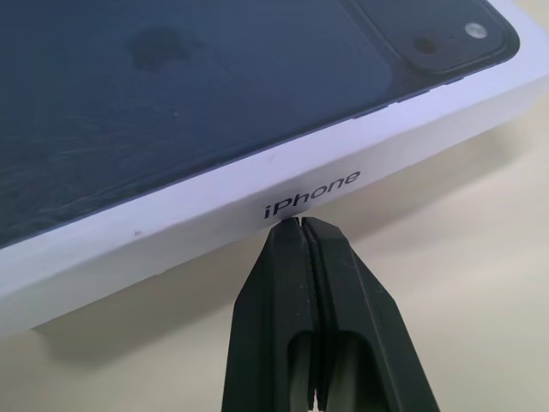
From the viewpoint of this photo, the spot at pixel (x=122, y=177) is 3 in away.
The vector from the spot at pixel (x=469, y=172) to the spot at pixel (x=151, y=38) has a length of 5 in.
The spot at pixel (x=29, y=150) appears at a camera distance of 3 in.
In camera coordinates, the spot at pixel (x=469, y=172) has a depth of 5 in.
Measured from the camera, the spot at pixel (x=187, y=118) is 3 in away.
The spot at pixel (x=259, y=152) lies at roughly 3 in from the camera.
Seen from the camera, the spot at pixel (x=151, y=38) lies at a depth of 4 in.
